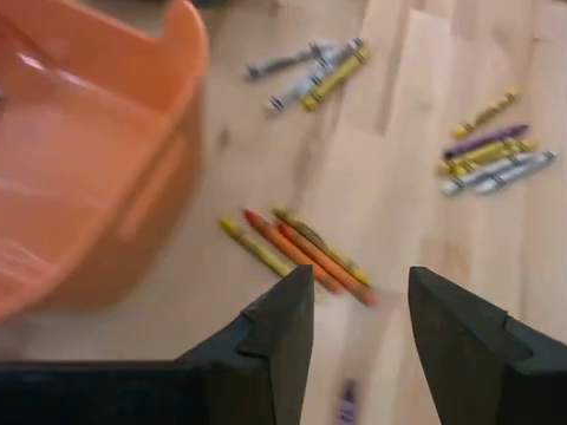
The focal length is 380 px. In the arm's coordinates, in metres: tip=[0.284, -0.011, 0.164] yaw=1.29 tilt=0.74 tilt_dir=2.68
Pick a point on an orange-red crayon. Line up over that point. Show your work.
Orange-red crayon: pixel (260, 224)
Where the gripper would land: (305, 331)
Error right in the picture ≈ -0.035 m
Error up in the picture ≈ 0.075 m
Picture right, in the arm's axes = (cos(yaw), sin(yaw)) = (cos(1.29), sin(1.29)) = (0.277, 0.961)
Picture up, in the arm's axes = (-sin(yaw), cos(yaw)) = (-0.961, 0.277)
Move = error right · picture right + error up · picture up = -0.035 · (0.277, 0.961) + 0.075 · (-0.961, 0.277) = (-0.082, -0.013) m
Goal = tip + move = (0.284, -0.011) + (-0.082, -0.013) = (0.202, -0.024) m
Distance to move = √((-0.082)² + (-0.013)²) = 0.083 m
Lined up to begin with (within 0.02 m)? 0.083 ≥ 0.02, so no
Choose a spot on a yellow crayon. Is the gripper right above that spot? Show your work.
Yellow crayon: pixel (496, 106)
Where the gripper would land: (305, 331)
Error right in the picture ≈ 0.172 m
Error up in the picture ≈ 0.200 m
Picture right, in the arm's axes = (cos(yaw), sin(yaw)) = (cos(1.29), sin(1.29)) = (0.277, 0.961)
Picture up, in the arm's axes = (-sin(yaw), cos(yaw)) = (-0.961, 0.277)
Move = error right · picture right + error up · picture up = 0.172 · (0.277, 0.961) + 0.200 · (-0.961, 0.277) = (-0.145, 0.221) m
Goal = tip + move = (0.284, -0.011) + (-0.145, 0.221) = (0.139, 0.210) m
Distance to move = √((-0.145)² + 0.221²) = 0.264 m
Lined up (within 0.02 m)? 0.264 ≥ 0.02, so no
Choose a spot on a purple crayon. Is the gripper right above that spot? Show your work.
Purple crayon: pixel (512, 131)
Where the gripper would land: (305, 331)
Error right in the picture ≈ 0.183 m
Error up in the picture ≈ 0.174 m
Picture right, in the arm's axes = (cos(yaw), sin(yaw)) = (cos(1.29), sin(1.29)) = (0.277, 0.961)
Picture up, in the arm's axes = (-sin(yaw), cos(yaw)) = (-0.961, 0.277)
Move = error right · picture right + error up · picture up = 0.183 · (0.277, 0.961) + 0.174 · (-0.961, 0.277) = (-0.117, 0.224) m
Goal = tip + move = (0.284, -0.011) + (-0.117, 0.224) = (0.167, 0.213) m
Distance to move = √((-0.117)² + 0.224²) = 0.253 m
Lined up (within 0.02 m)? 0.253 ≥ 0.02, so no
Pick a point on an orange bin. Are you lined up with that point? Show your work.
Orange bin: pixel (73, 183)
Where the gripper would land: (305, 331)
Error right in the picture ≈ -0.168 m
Error up in the picture ≈ 0.099 m
Picture right, in the arm's axes = (cos(yaw), sin(yaw)) = (cos(1.29), sin(1.29)) = (0.277, 0.961)
Picture up, in the arm's axes = (-sin(yaw), cos(yaw)) = (-0.961, 0.277)
Move = error right · picture right + error up · picture up = -0.168 · (0.277, 0.961) + 0.099 · (-0.961, 0.277) = (-0.142, -0.134) m
Goal = tip + move = (0.284, -0.011) + (-0.142, -0.134) = (0.142, -0.145) m
Distance to move = √((-0.142)² + (-0.134)²) = 0.195 m
Lined up (within 0.02 m)? 0.195 ≥ 0.02, so no
